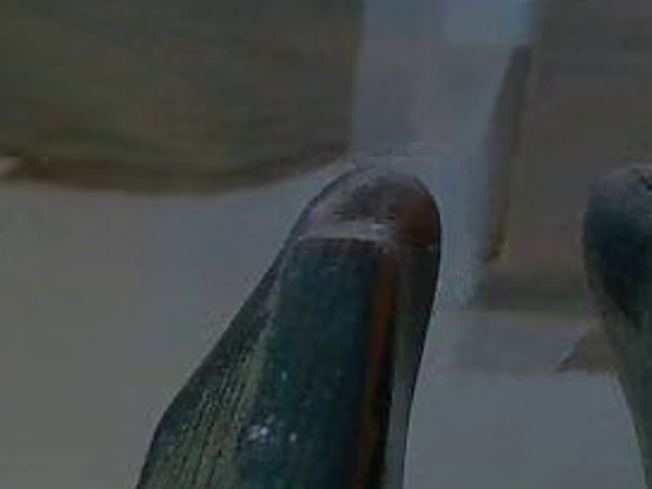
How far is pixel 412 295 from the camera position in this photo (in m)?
0.09

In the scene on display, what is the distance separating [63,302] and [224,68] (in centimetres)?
12.7

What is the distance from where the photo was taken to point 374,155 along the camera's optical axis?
308 millimetres

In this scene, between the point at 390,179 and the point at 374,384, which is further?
the point at 390,179

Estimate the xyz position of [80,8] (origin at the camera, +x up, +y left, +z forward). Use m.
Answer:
(0.062, 0.064, 0.260)

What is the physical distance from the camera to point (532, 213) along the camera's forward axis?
12.40 inches

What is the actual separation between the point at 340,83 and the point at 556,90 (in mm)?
64

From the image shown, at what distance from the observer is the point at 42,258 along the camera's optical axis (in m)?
0.34

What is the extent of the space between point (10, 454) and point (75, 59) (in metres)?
0.22

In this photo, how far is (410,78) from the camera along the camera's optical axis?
284mm

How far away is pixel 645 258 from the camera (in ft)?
0.28

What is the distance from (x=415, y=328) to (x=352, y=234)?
0.44 inches

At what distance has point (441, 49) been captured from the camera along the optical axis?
27.5 centimetres

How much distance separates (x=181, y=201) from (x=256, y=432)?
26.6 centimetres

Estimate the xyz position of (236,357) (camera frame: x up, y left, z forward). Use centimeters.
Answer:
(-0.8, 0.6, 7.2)

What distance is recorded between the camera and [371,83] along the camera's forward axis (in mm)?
283

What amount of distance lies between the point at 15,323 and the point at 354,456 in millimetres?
326

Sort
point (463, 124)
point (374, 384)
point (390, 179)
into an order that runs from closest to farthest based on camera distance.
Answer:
point (374, 384) → point (390, 179) → point (463, 124)

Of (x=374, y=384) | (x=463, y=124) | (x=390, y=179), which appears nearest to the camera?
(x=374, y=384)

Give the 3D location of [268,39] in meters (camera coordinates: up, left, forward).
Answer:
(0.056, 0.016, 0.268)

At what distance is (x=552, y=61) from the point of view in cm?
27.5

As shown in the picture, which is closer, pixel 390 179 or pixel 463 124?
pixel 390 179
